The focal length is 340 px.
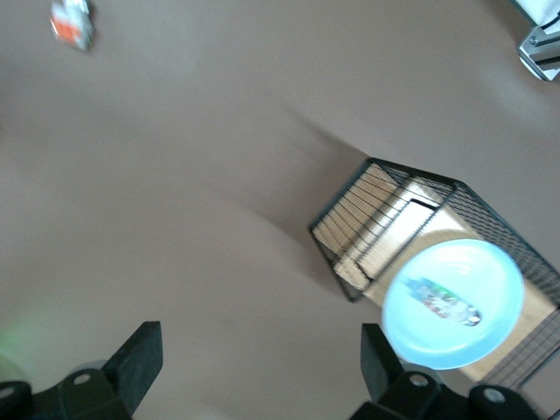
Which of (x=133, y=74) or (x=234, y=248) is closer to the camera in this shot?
(x=133, y=74)

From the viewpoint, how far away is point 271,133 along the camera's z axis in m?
0.529

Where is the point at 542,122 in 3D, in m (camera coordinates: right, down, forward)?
(0.433, -0.152, 0.562)

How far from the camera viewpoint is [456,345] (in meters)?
0.467

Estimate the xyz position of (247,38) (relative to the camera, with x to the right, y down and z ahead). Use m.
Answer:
(-0.052, -0.256, 0.492)

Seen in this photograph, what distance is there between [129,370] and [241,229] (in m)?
0.444

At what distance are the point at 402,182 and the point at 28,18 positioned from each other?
54.9 cm

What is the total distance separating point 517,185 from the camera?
585 millimetres

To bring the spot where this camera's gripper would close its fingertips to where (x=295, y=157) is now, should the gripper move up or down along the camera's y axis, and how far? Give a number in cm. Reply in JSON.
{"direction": "up", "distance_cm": 15.2}

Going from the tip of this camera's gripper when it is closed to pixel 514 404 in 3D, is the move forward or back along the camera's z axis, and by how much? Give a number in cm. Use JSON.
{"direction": "back", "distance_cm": 7.2}

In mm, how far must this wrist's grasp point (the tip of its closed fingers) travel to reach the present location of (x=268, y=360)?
511

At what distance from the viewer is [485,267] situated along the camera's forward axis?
0.437m

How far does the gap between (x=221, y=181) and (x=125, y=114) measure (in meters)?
0.173

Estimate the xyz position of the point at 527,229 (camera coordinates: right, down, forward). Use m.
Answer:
(0.442, 0.029, 0.608)

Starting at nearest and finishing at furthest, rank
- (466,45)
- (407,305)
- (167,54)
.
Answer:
(407,305)
(167,54)
(466,45)

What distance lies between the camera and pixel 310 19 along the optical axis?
492mm

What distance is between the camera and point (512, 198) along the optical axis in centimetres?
59.0

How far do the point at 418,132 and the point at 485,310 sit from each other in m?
0.283

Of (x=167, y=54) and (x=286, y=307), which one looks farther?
(x=286, y=307)

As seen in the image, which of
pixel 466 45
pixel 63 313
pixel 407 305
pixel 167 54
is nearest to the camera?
pixel 407 305

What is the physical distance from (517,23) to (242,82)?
43.2 cm

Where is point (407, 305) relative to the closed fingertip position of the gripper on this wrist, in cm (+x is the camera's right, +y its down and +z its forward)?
(17.4, 5.9, 28.0)

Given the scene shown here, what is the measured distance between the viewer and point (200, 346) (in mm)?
610

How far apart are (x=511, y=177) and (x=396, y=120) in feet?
0.765

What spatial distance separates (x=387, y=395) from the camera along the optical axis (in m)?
0.096

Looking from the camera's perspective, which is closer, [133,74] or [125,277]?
[133,74]

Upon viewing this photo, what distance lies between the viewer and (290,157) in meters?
0.540
